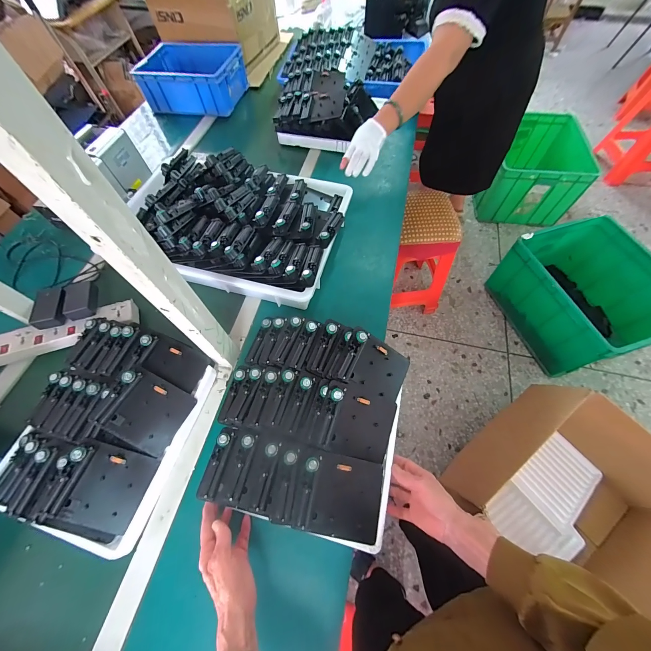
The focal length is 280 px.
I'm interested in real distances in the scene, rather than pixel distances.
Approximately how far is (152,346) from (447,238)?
3.565 feet

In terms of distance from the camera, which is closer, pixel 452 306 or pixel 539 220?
pixel 452 306

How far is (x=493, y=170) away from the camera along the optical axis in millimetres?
1276

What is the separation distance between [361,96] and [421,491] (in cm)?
108.3

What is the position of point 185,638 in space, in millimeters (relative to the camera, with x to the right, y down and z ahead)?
(-209, 465, 413)

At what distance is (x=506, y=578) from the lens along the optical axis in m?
0.322

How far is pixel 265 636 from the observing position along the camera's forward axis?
41.0 centimetres

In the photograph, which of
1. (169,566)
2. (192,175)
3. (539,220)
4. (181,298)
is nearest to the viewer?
(181,298)

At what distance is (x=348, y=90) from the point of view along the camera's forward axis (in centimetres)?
90.3

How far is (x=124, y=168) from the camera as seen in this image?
0.800 meters

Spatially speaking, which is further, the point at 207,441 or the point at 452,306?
the point at 452,306

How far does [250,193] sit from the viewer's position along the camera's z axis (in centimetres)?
67.9

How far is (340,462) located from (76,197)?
1.532 ft

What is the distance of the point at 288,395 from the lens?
1.586 ft

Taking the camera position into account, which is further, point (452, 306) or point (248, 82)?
point (452, 306)

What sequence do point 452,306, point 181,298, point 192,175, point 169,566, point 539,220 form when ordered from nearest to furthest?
point 181,298, point 169,566, point 192,175, point 452,306, point 539,220

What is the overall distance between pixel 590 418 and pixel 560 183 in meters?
1.384

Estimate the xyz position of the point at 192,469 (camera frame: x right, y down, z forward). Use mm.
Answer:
(-242, 263, 506)

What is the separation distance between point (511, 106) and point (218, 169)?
1.109 meters

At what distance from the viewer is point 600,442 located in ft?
3.323

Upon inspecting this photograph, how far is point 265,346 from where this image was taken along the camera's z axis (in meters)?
0.548

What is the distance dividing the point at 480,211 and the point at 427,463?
5.571 feet

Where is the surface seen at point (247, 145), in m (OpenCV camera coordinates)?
(-0.355, -0.822, 1.268)
